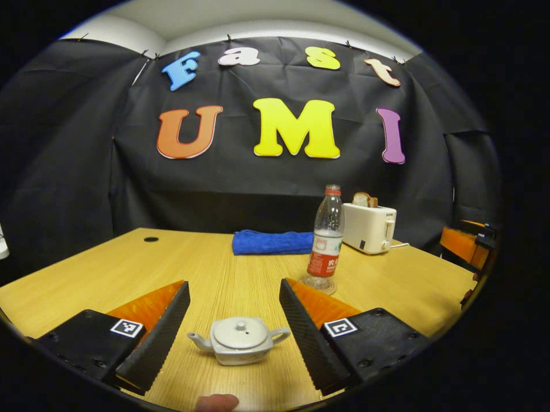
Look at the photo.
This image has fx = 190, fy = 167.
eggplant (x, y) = No eggplant in this image.
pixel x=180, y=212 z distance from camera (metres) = 0.615
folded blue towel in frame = Yes.
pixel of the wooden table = x=113, y=274
